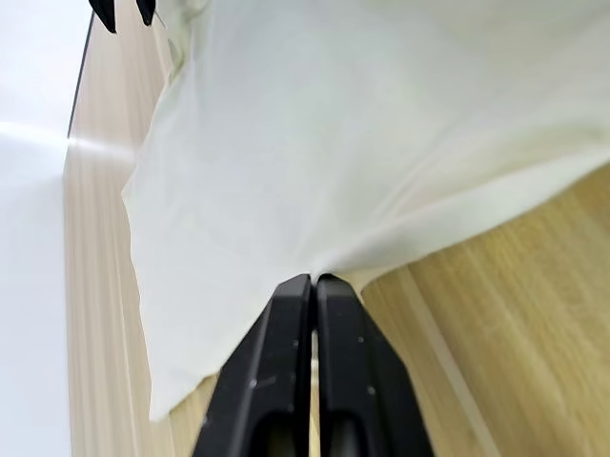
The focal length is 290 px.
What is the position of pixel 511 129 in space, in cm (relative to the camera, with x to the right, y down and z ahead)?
(6.4, -3.8, 9.2)

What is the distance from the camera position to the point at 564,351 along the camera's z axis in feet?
0.30

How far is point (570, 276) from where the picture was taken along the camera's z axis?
92 millimetres

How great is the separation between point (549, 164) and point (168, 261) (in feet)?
1.01

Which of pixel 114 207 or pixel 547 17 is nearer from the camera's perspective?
pixel 547 17

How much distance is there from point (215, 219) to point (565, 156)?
21.9 centimetres

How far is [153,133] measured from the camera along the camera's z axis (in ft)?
1.11

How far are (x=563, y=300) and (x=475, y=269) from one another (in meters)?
0.03

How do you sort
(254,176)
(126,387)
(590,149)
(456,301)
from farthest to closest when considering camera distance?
(126,387), (254,176), (456,301), (590,149)

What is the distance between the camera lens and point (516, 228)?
99mm

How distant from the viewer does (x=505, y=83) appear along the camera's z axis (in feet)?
0.34

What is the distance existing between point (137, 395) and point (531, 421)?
15.29 inches

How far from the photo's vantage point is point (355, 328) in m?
0.07

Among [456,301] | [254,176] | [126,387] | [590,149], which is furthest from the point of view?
[126,387]

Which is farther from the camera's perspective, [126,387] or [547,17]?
[126,387]

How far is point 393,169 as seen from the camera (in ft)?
0.40

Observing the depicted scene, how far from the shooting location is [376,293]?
12.5 centimetres

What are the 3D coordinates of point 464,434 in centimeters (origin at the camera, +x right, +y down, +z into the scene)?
(5.8, 6.9, 10.8)

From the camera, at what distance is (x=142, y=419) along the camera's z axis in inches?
12.92

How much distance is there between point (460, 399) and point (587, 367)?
1.63 inches

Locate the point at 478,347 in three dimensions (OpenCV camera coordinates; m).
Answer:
(0.062, 0.037, 0.107)

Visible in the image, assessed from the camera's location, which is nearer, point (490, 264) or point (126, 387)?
point (490, 264)

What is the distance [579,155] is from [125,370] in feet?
1.55
